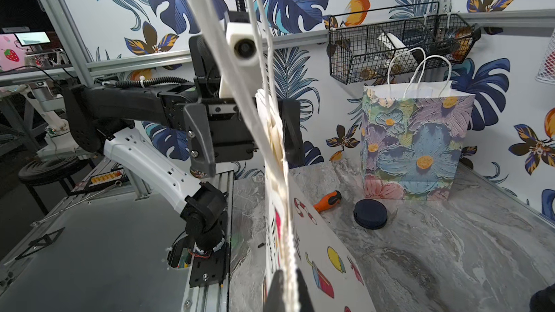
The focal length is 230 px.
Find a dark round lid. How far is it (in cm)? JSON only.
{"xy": [371, 217], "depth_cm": 56.7}
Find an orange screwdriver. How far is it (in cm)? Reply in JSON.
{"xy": [330, 200], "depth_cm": 62.5}
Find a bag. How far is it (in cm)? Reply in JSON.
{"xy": [416, 116], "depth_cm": 52.7}
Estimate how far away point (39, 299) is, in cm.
48.8
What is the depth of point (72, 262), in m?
0.562
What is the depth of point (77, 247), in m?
0.603
